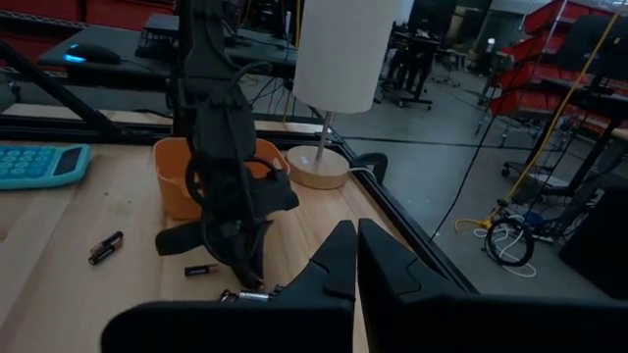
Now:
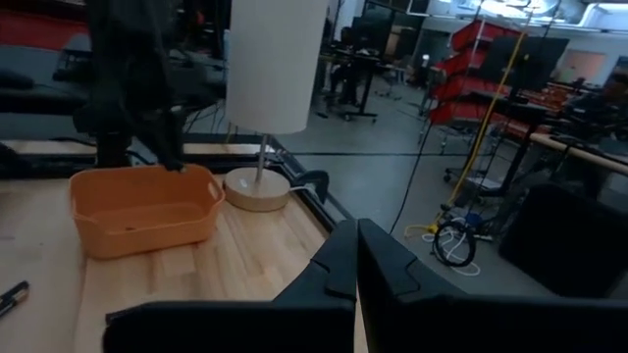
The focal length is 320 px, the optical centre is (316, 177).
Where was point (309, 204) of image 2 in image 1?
[367, 185]
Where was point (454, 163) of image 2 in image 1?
[515, 157]
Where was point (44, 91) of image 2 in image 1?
[130, 66]
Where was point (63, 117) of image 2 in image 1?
[144, 90]
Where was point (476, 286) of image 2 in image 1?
[530, 289]
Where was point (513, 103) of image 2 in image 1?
[595, 94]
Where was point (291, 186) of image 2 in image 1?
[350, 167]
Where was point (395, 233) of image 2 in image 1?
[445, 226]
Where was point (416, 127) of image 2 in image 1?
[475, 117]
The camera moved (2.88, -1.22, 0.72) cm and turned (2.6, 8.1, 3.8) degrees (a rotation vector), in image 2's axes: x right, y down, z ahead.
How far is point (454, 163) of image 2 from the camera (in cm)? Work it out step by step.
Same point in image 1: (515, 157)
Lens distortion: small
Without the rotation = (515, 157) rotated by (-2.6, -8.1, -3.8) degrees = (455, 162)
Shift in x = 455 - 454 = 1 px, too small to triangulate
Depth by eye: about 399.5 cm
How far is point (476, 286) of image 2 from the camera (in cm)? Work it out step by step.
Same point in image 1: (530, 289)
Lens distortion: small
Without the rotation = (530, 289) rotated by (-2.6, -8.1, -3.8) degrees = (479, 284)
Shift in x = 479 - 476 = 3 px, too small to triangulate
Depth by eye: about 190.1 cm
